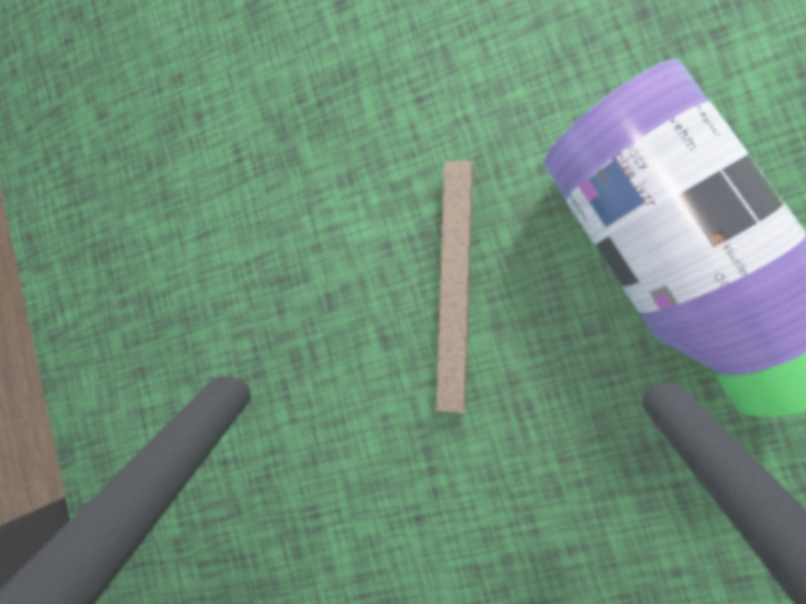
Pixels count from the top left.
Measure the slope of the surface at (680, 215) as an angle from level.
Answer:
20°
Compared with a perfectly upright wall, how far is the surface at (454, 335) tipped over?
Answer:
90°
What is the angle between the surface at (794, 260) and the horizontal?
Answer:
21°
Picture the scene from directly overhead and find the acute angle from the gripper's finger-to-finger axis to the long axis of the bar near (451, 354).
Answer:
89°
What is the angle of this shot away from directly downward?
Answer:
15°
